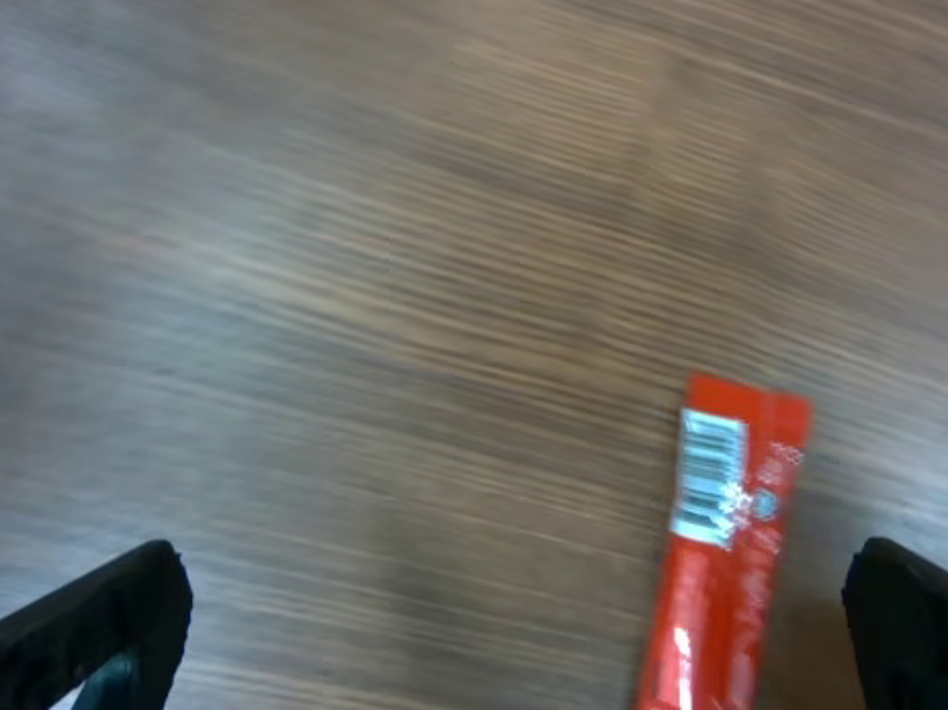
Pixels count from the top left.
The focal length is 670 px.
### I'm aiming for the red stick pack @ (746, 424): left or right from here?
My answer: right.

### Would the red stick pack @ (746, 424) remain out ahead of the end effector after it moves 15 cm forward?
No.

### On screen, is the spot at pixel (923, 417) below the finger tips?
No.

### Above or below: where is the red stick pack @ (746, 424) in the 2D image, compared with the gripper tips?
In the 2D image, the red stick pack @ (746, 424) is above the gripper tips.

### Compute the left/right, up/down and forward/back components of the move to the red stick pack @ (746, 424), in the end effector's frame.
Go 6.0 cm to the right, 2.5 cm down and 7.9 cm forward.

